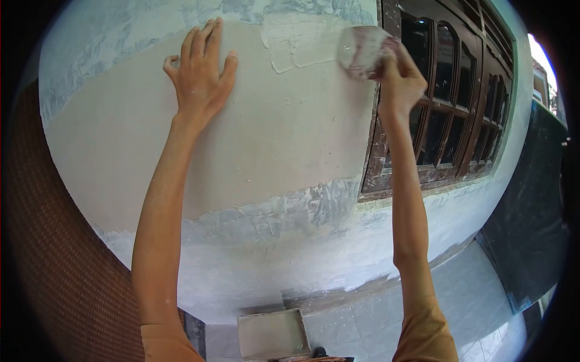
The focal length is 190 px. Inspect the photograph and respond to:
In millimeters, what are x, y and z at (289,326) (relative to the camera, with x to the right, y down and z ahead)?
(1, 711, 737)

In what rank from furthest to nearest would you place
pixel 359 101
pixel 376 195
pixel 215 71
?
pixel 376 195 > pixel 359 101 > pixel 215 71

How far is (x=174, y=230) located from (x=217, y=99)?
0.591ft

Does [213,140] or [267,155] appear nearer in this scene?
[213,140]

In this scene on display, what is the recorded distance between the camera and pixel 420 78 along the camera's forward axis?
0.185 m

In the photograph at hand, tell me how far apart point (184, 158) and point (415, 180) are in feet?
1.043

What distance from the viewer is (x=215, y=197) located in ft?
1.255

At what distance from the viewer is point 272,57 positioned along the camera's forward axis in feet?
0.783

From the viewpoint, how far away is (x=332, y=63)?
25.7cm

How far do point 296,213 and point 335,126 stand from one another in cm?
22.4

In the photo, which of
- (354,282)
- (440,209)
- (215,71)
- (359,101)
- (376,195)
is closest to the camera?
(215,71)

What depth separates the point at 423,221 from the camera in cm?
23.7

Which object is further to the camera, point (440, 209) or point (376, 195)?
point (440, 209)

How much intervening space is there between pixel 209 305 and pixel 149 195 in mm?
967

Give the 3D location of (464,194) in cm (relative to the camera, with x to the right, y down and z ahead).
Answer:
(83.4, 4.3, 58.5)

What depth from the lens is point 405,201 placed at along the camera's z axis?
0.246 meters

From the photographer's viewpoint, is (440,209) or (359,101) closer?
(359,101)

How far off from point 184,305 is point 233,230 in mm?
812

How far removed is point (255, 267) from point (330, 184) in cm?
39.8

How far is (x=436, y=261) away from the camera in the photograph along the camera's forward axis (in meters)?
1.120

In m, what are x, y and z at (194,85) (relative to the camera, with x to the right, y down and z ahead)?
(-0.129, -0.135, 0.201)

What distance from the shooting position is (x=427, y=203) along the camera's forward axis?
536mm

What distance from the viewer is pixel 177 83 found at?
20.0 centimetres
